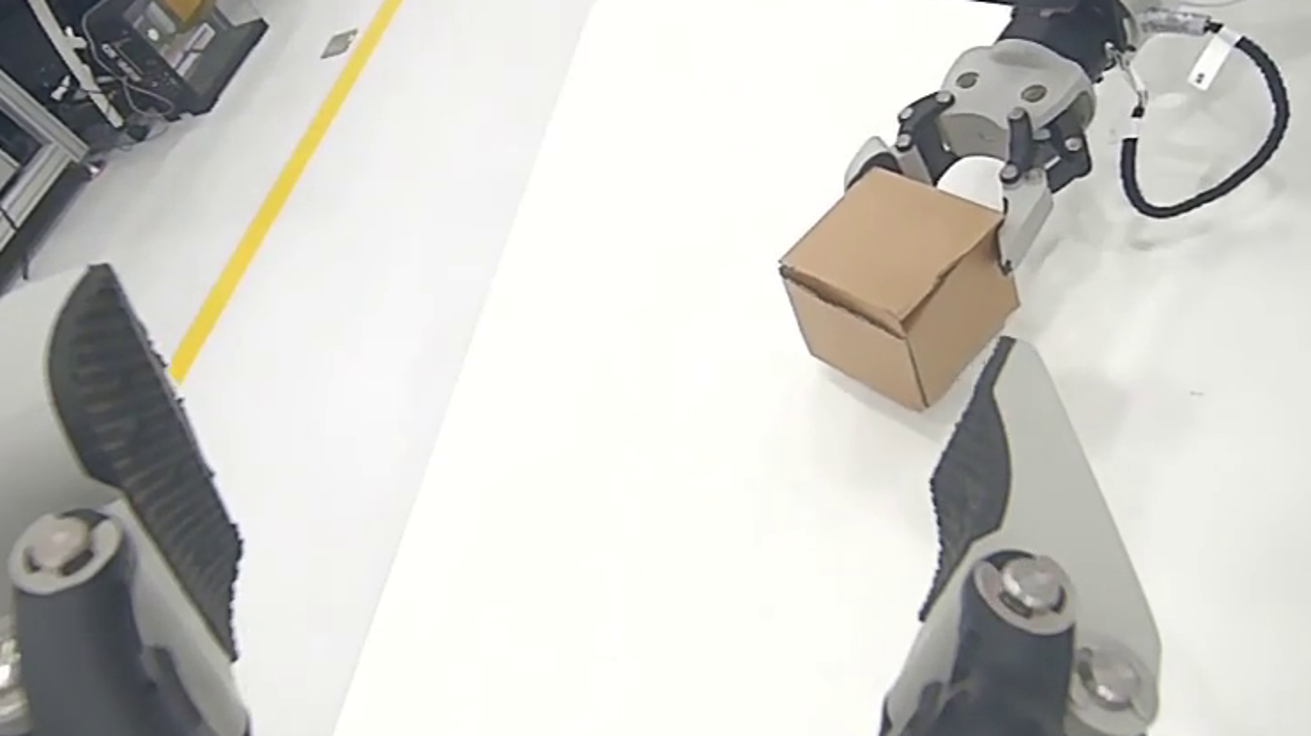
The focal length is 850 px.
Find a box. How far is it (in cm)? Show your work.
Position in the image: (899, 291)
Edge pixels: (828, 362), (974, 204)
Apparent span = sqrt((974 - 828)^2 + (362 - 204)^2) = 215 px
True span ≈ 11.1 cm
Distance = focal length * true span / apparent span = 850 * 11.1 / 215 = 43.9 cm
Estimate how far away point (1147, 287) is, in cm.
44.9
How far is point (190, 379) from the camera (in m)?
2.047
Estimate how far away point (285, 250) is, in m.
2.183
